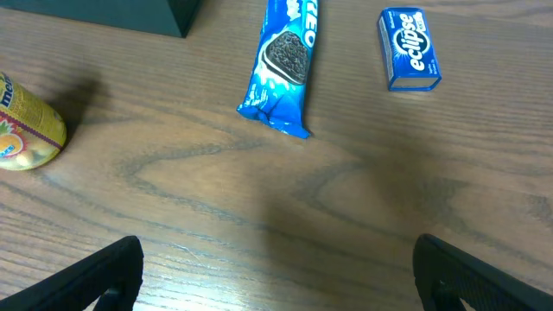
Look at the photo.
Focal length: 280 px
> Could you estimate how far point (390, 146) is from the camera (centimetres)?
About 22.4 centimetres.
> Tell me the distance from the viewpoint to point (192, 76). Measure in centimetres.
About 25.1 centimetres.
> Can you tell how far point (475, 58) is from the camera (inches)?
About 10.1 inches.
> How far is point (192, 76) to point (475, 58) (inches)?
About 10.3 inches.
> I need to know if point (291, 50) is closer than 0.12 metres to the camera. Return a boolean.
False
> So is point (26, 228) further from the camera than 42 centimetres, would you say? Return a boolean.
False
